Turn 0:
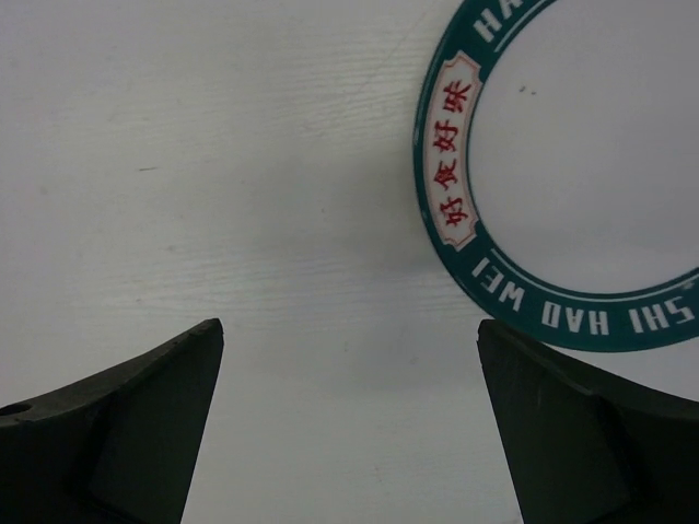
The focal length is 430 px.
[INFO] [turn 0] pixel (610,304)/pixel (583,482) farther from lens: pixel (610,304)
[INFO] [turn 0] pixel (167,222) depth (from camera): 0.234 m
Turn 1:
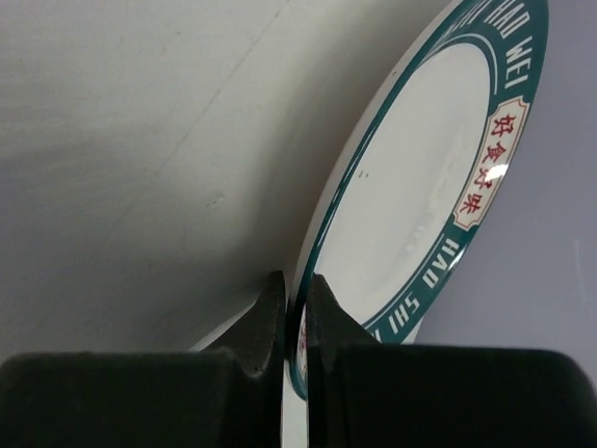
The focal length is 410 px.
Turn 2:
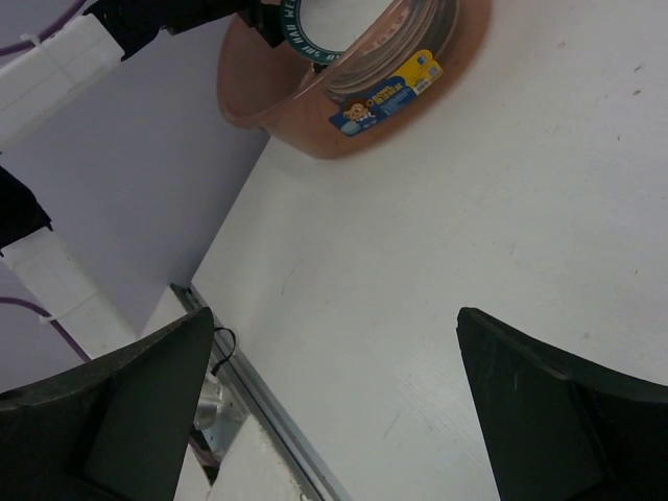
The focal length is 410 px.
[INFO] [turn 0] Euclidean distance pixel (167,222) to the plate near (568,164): 0.209 m
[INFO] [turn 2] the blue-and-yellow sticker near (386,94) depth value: 0.486 m
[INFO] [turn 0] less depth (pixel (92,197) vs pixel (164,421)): pixel (164,421)
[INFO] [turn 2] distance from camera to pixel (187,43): 0.680 m
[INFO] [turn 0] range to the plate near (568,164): 0.208 m
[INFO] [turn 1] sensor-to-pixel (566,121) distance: 0.299 m
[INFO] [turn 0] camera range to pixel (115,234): 0.238 m
